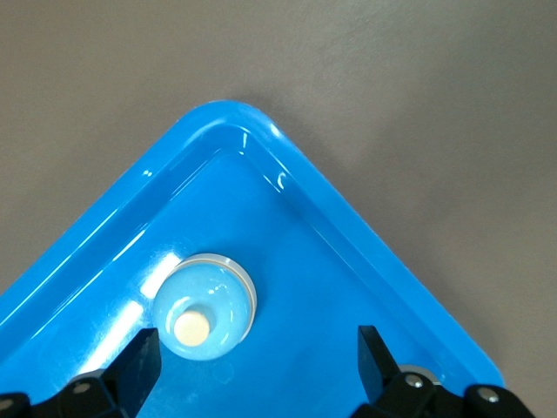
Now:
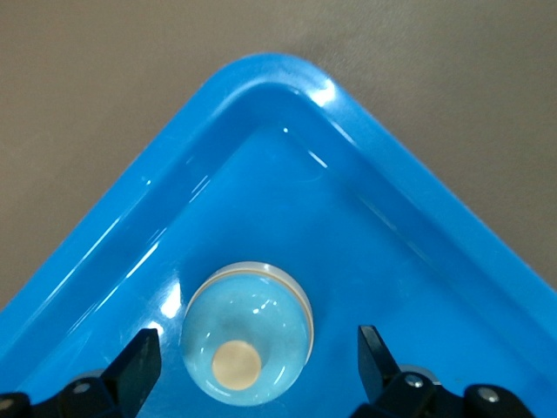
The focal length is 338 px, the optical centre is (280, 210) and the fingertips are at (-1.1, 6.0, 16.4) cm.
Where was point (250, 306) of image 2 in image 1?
[206, 287]
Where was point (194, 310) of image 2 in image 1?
[165, 287]
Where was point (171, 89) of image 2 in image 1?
[156, 113]
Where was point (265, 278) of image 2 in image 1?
[221, 267]
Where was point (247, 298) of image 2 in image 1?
[205, 281]
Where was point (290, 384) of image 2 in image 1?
[232, 346]
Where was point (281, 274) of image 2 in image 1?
[235, 266]
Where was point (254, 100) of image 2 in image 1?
[218, 134]
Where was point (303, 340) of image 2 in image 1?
[244, 315]
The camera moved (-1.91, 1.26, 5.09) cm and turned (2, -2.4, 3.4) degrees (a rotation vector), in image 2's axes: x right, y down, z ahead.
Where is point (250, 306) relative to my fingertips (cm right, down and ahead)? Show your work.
Same point in image 1: (206, 287)
Lens distortion: small
With the camera's turn undone = (206, 287) rotated by (-2, 2.4, -3.4) degrees = (225, 303)
Parallax in x = 225 − 250 = -25 px
Pixels from centre = 225 − 280 = -55 px
Depth = (focal length × move right − pixels from centre × move ahead) ÷ parallax = (338 × (-1.91) − (-55) × 5.09) ÷ (-25) = (-645.58 − (-279.95)) ÷ (-25) = -365.63 ÷ (-25) = 14.6 cm
Right of the camera = (x − centre x) × depth ÷ focal length = (250 − 280) × 14.6 ÷ 338 = -1.3 cm
Down from the camera = (y − centre y) × depth ÷ focal length = (306 − 210) × 14.6 ÷ 338 = 4.1 cm
From the fingertips = (right, down, depth) − fingertips = (-1.3, 4.1, 14.6) − (-1.1, 6.0, 16.4) = (-0.2, -1.9, -1.8) cm
Between the fingers? no
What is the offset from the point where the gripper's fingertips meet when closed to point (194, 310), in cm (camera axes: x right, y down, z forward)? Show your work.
Same point in image 1: (165, 287)
Lens distortion: small
With the camera's turn undone = (165, 287) rotated by (-2, 2.4, -3.4) degrees = (185, 305)
Parallax in x = 185 − 194 = -9 px, too small to triangulate
Depth ≈ 14.7 cm
Right of the camera = (x − centre x) × depth ÷ focal length = (194 − 280) × 14.7 ÷ 338 = -3.7 cm
Down from the camera = (y − centre y) × depth ÷ focal length = (310 − 210) × 14.7 ÷ 338 = 4.3 cm
From the fingertips = (right, down, depth) − fingertips = (-3.7, 4.3, 14.7) − (-1.1, 6.0, 16.4) = (-2.6, -1.7, -1.7) cm
Between the fingers? no
